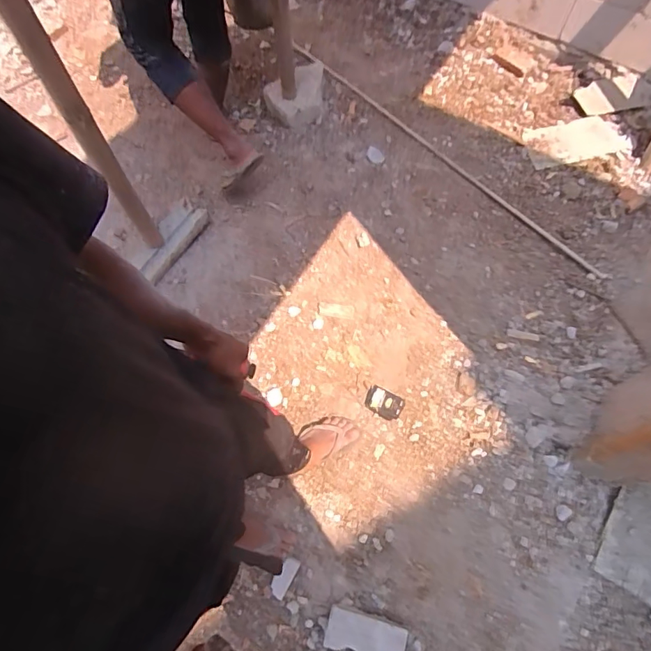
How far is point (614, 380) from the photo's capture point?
56.52 inches

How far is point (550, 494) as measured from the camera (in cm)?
132.7

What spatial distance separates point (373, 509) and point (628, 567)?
2.143 feet

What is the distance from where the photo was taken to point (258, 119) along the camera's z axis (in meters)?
1.86

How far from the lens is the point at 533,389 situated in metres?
1.43

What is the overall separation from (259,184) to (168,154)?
42.7 cm

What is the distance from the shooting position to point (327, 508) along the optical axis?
1319 millimetres

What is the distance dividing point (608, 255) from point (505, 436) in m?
0.74

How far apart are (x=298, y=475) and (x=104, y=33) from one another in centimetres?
206.7

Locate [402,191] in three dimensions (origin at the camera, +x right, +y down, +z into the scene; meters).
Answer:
(0.274, -0.477, 1.731)

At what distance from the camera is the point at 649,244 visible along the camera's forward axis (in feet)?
5.33

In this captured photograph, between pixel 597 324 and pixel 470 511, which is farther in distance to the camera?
pixel 597 324

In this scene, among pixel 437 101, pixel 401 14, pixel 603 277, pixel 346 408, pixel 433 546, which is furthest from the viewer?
pixel 401 14

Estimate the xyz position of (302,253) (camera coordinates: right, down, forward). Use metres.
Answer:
(-0.076, -0.243, 1.639)

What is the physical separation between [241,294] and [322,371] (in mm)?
369

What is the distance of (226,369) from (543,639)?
1.10 meters

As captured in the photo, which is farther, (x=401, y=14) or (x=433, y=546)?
(x=401, y=14)

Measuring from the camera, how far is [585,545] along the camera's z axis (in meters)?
1.27

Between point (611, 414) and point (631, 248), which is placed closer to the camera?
point (611, 414)

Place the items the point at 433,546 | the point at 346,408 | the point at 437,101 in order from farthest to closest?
the point at 437,101 > the point at 346,408 > the point at 433,546

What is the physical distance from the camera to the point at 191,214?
1.62m

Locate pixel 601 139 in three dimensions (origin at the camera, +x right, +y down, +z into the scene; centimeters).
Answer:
(100.7, -68.0, 177.6)

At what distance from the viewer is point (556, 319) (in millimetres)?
1528
